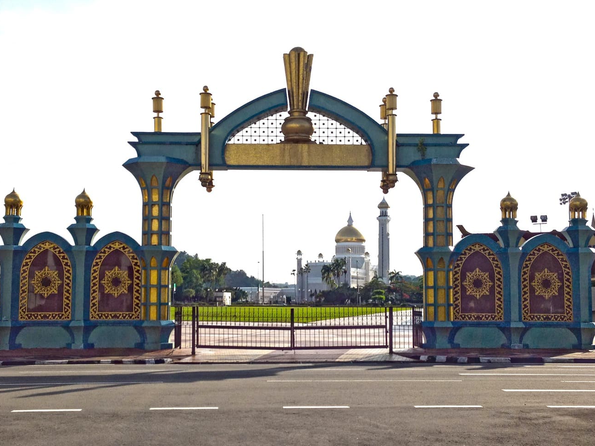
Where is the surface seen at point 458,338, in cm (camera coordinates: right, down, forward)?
(426, 305, 1823)

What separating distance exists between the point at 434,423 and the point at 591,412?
2.26m

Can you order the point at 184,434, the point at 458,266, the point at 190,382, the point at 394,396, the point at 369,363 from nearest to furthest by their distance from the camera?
the point at 184,434, the point at 394,396, the point at 190,382, the point at 369,363, the point at 458,266

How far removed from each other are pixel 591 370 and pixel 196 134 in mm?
11206

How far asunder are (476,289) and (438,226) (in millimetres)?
1982

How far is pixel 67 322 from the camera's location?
59.0ft

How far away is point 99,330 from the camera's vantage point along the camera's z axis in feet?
59.4

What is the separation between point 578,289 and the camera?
18.2 meters

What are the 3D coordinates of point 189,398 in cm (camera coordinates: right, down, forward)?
(-154, 251, 982)

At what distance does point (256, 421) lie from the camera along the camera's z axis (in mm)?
8056

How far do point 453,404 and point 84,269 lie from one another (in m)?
11.8

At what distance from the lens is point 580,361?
1603cm

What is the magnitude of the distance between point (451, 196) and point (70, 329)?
1072 cm

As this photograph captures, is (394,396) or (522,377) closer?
(394,396)

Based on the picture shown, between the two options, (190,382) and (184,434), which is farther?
(190,382)

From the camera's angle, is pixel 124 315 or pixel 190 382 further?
pixel 124 315

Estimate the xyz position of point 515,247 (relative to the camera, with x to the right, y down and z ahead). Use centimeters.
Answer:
(578, 65, 1820)

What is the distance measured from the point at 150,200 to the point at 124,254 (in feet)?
5.25

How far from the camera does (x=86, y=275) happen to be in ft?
59.4

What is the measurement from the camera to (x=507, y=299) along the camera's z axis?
18.3m

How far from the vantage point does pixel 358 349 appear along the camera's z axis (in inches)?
744

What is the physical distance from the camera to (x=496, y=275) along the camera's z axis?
18.4 m

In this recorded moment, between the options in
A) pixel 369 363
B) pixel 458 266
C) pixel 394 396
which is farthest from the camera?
pixel 458 266
